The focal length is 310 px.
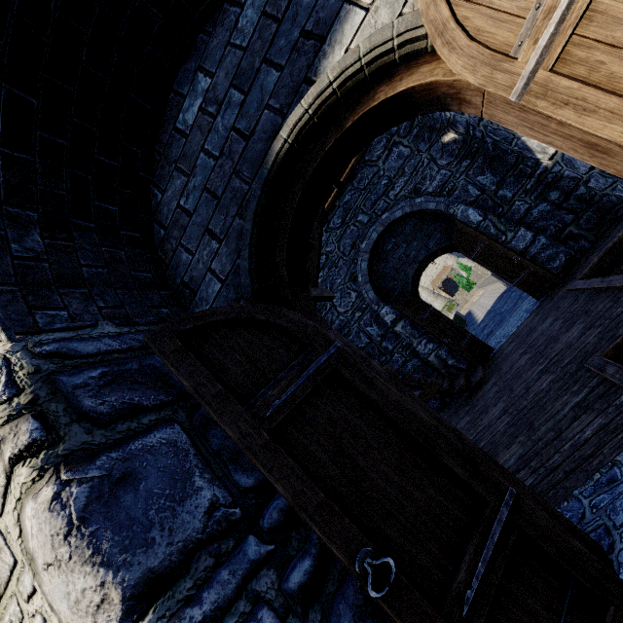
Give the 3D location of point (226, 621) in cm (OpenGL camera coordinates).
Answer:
(-28, -104, -104)

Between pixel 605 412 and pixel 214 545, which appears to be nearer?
pixel 214 545

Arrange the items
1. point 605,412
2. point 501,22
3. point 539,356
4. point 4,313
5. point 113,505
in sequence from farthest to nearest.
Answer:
point 539,356 > point 605,412 > point 4,313 > point 501,22 > point 113,505

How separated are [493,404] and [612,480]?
317 cm

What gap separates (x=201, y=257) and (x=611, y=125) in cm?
242

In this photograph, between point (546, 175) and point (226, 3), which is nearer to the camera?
point (226, 3)

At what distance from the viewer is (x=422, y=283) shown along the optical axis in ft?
219

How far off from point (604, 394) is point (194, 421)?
337 centimetres

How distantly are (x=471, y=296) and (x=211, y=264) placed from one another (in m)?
37.0

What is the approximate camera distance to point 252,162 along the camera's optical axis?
2.19 m

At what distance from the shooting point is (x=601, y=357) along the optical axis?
3.10 m

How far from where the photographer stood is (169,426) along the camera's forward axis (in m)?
1.55

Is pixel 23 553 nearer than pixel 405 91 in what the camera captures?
Yes

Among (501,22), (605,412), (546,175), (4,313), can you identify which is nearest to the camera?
(501,22)

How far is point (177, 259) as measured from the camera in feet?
8.34

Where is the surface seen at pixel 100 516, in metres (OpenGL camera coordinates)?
(-0.75, -0.73, -1.11)

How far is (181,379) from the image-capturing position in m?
1.67

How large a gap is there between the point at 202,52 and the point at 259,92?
2.19 feet

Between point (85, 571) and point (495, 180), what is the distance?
9142 millimetres

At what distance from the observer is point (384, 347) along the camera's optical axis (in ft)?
28.8

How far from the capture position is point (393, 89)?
1.82m

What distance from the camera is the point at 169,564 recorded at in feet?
3.57

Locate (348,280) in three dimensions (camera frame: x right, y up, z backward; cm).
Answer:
(107, 90, -915)
